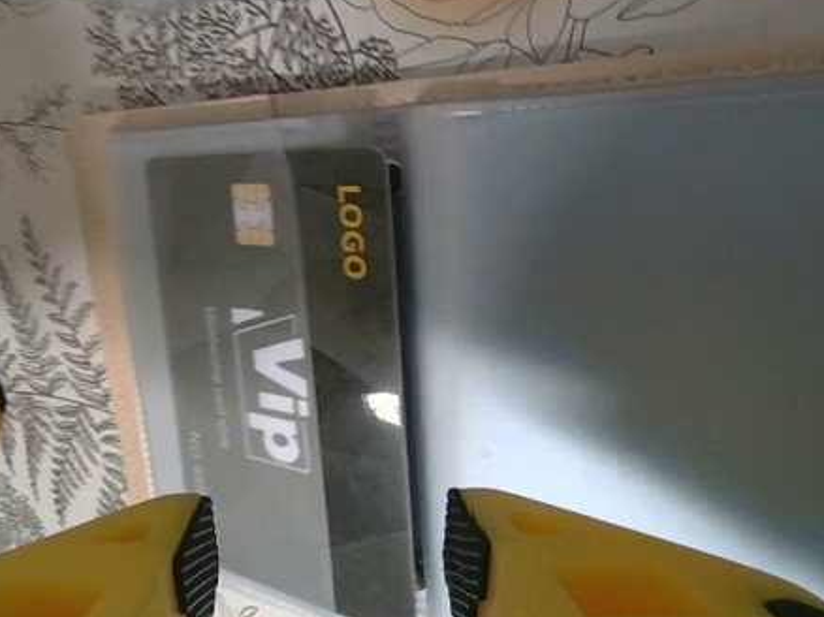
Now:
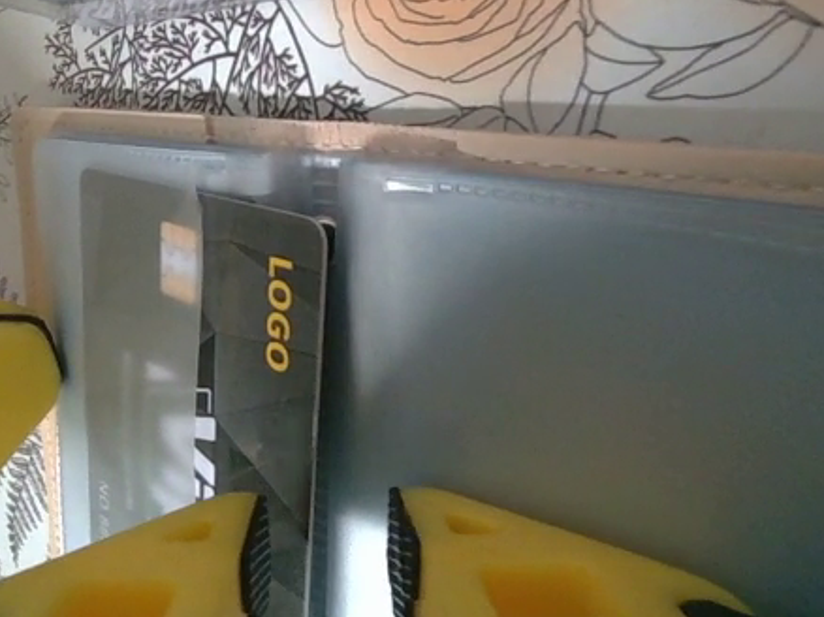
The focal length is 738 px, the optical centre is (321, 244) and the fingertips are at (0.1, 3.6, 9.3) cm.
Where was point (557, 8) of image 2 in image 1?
out of view
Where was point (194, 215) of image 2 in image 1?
[266, 171]
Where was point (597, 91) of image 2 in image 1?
[579, 19]
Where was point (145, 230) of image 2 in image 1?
[217, 195]
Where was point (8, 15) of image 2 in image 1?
[46, 15]
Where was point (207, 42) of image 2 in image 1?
[251, 17]
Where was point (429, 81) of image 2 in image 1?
[448, 27]
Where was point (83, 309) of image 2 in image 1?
[158, 277]
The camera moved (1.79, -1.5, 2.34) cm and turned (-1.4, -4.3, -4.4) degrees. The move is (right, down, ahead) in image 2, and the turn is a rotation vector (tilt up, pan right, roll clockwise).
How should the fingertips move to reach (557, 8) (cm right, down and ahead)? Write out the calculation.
In image 1: out of view, so can't triangulate
Depth by eye ≈ 7.6 cm
Right of the camera = (x − centre x) × depth ÷ focal length = (557 − 321) × 7.6 ÷ 738 = 2.4 cm
Down from the camera = (y − centre y) × depth ÷ focal length = (8 − 244) × 7.6 ÷ 738 = -2.4 cm
Offset = (right, down, depth) − fingertips = (2.4, -2.4, 7.6) − (0.1, 3.6, 9.3) = (2.3, -6.0, -1.7) cm
Between the fingers? no
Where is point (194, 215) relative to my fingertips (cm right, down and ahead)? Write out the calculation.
In image 1: (266, 171)
Lens distortion: small
With the camera's turn undone = (266, 171) rotated by (1.4, 4.3, 4.4) degrees = (328, 151)
Shift in x = 328 − 194 = 134 px
Pixels from centre = 328 − 321 = 7 px
Depth = (focal length × move right − pixels from centre × move ahead) ÷ shift = (738 × 1.79 − 7 × 2.34) ÷ 134 = (1321.02 − 16.38) ÷ 134 = 1304.64 ÷ 134 = 9.7 cm
Right of the camera = (x − centre x) × depth ÷ focal length = (194 − 321) × 9.7 ÷ 738 = -1.7 cm
Down from the camera = (y − centre y) × depth ÷ focal length = (215 − 244) × 9.7 ÷ 738 = -0.4 cm
Offset = (right, down, depth) − fingertips = (-1.7, -0.4, 9.7) − (0.1, 3.6, 9.3) = (-1.8, -4.0, 0.4) cm
Between the fingers? no
